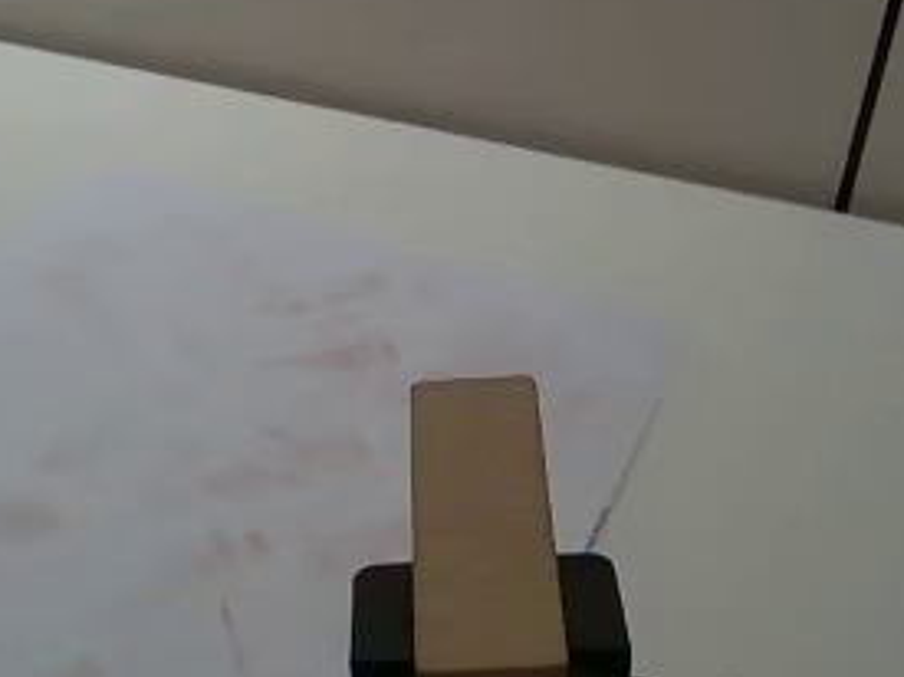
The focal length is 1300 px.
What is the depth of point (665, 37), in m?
0.43
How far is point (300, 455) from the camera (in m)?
0.33
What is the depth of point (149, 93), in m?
0.48
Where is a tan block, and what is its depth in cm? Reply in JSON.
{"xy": [481, 573], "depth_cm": 16.3}
